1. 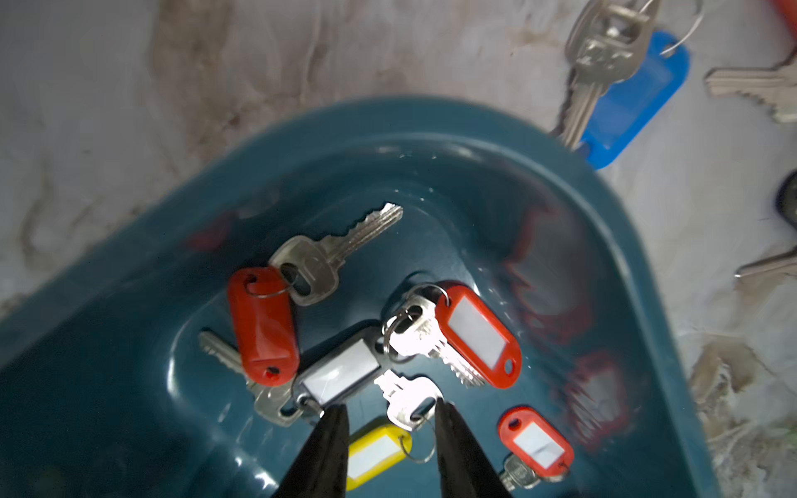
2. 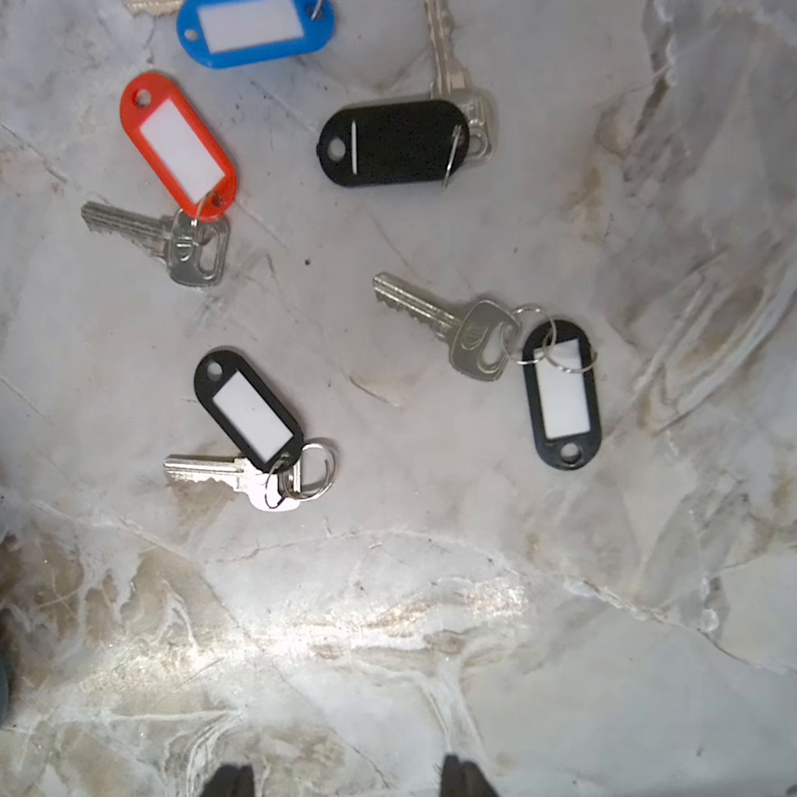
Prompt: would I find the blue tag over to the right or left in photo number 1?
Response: Right

